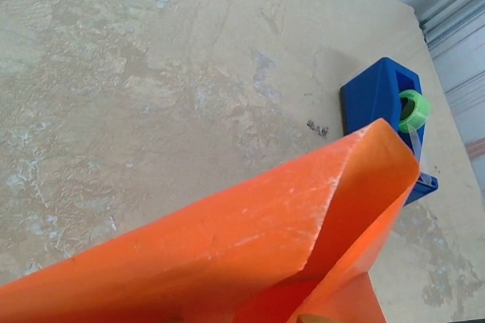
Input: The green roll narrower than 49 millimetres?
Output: yes
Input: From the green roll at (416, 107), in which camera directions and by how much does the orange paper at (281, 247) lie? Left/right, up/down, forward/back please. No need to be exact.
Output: 174 millimetres to the left; 100 millimetres down; 308 millimetres back
